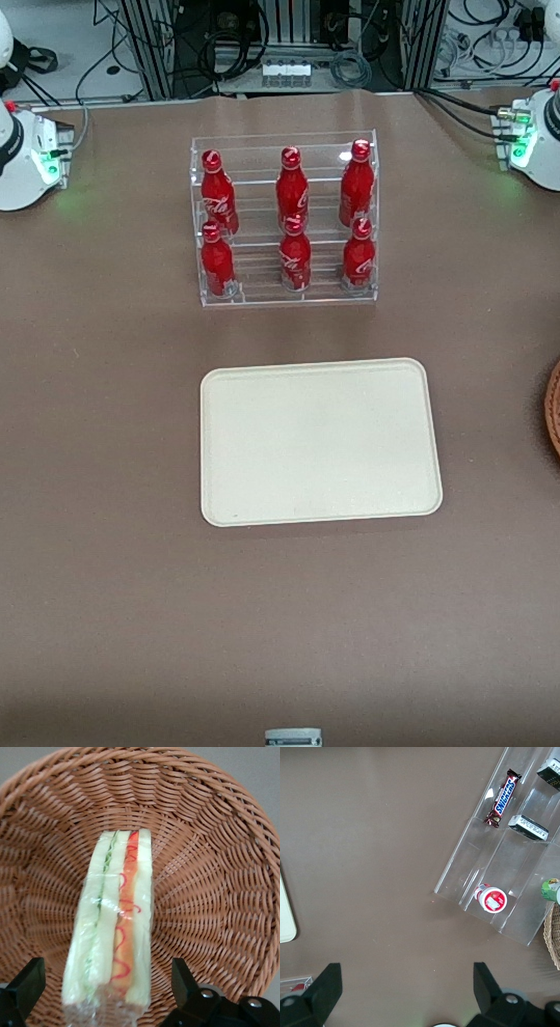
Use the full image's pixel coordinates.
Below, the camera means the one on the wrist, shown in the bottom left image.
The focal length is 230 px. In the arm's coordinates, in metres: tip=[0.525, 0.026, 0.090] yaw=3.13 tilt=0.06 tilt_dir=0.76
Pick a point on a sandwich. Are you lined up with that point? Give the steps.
Sandwich: at (113, 928)
Where the gripper would land: (110, 962)
Gap right in the picture ≈ 0.005 m
Gap up in the picture ≈ 0.031 m
Picture right, in the arm's axes = (cos(yaw), sin(yaw)) = (cos(3.13), sin(3.13)) = (-1.000, 0.012)
Picture up, in the arm's axes = (-sin(yaw), cos(yaw)) = (-0.012, -1.000)
Move = gap right × picture right + gap up × picture up = 0.005 × (-1.000, 0.012) + 0.031 × (-0.012, -1.000) = (-0.005, -0.031) m
New position = tip + move = (0.525, 0.026) + (-0.005, -0.031) = (0.520, -0.005) m
Length of the move = √((-0.005)² + (-0.031)²) = 0.031 m
Lined up (within 0.02 m)? 0.031 ≥ 0.02, so no
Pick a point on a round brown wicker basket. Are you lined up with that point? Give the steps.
Round brown wicker basket: at (219, 864)
Where the gripper would land: (110, 962)
Gap right in the picture ≈ 0.101 m
Gap up in the picture ≈ 0.063 m
Picture right, in the arm's axes = (cos(yaw), sin(yaw)) = (cos(3.13), sin(3.13)) = (-1.000, 0.012)
Picture up, in the arm's axes = (-sin(yaw), cos(yaw)) = (-0.012, -1.000)
Move = gap right × picture right + gap up × picture up = 0.101 × (-1.000, 0.012) + 0.063 × (-0.012, -1.000) = (-0.102, -0.062) m
New position = tip + move = (0.525, 0.026) + (-0.102, -0.062) = (0.423, -0.036) m
Length of the move = √((-0.102)² + (-0.062)²) = 0.119 m
Lined up (within 0.02 m)? 0.119 ≥ 0.02, so no
